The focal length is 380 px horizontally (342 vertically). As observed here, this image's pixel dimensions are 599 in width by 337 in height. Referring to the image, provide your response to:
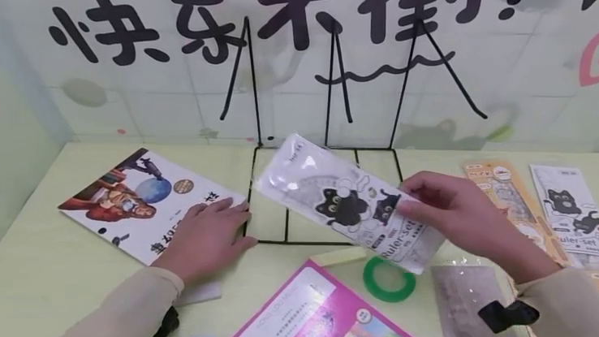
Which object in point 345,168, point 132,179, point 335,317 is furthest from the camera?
point 132,179

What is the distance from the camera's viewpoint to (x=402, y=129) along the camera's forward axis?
66.0 centimetres

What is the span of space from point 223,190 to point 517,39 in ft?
1.610

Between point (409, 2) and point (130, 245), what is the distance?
0.513 m

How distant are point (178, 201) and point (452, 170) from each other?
17.97 inches

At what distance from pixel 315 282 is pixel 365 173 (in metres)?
0.194

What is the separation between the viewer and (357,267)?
521mm

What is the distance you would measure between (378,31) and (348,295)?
0.378 metres

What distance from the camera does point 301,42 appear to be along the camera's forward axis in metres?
0.501

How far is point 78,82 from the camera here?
56.8 centimetres

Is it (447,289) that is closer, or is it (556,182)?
(447,289)

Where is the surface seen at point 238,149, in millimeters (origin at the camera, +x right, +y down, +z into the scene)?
(-111, -39, 682)

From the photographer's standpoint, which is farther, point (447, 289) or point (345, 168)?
point (447, 289)

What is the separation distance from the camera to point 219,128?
2.166 ft

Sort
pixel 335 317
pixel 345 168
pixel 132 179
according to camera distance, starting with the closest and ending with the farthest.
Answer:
pixel 345 168 → pixel 335 317 → pixel 132 179

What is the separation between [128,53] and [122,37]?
0.096 ft

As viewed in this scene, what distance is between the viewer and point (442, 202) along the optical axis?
40.6 centimetres

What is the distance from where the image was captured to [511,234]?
0.357 m

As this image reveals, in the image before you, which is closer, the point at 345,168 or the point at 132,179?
the point at 345,168

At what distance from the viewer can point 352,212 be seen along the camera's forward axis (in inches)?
16.02

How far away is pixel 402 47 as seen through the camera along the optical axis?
502mm

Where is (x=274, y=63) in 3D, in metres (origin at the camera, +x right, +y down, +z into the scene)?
(-0.035, -0.168, 0.532)

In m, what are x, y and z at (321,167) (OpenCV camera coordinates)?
(0.023, -0.001, 0.401)
